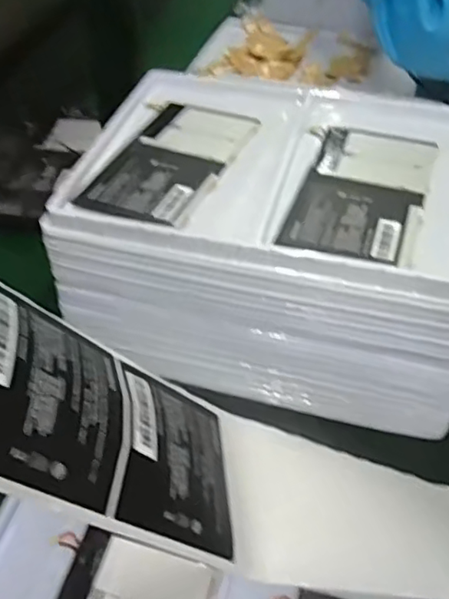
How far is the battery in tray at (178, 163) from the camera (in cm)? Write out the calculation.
Edges: (74, 203), (259, 122)
Real size ~ 16.9 cm
Size in the image = sqrt((259 - 74)**2 + (203 - 122)**2) = 202 px
Focal length ~ 600 px
Depth = focal length * real size / size in the image = 600 * 16.9 / 202 = 50.2 cm
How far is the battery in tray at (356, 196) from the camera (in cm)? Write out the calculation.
Edges: (293, 201), (421, 223)
Real size ~ 10.0 cm
Size in the image = sqrt((421 - 293)**2 + (223 - 201)**2) = 130 px
Depth = focal length * real size / size in the image = 600 * 10.0 / 130 = 46.2 cm
